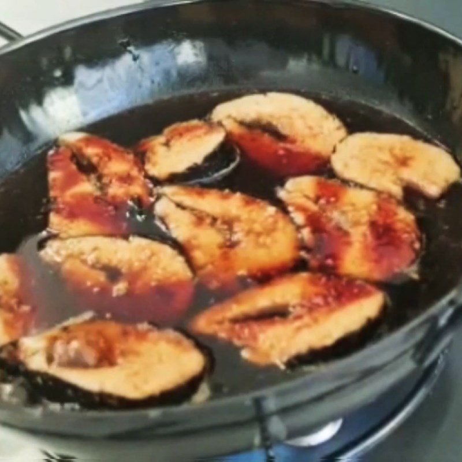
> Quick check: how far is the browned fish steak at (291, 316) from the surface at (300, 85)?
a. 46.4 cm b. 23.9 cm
b.
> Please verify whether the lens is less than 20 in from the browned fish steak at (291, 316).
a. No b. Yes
a.
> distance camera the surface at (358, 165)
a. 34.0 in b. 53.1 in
a.
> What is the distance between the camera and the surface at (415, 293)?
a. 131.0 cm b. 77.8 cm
b.
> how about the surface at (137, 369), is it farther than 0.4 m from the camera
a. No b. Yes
b.
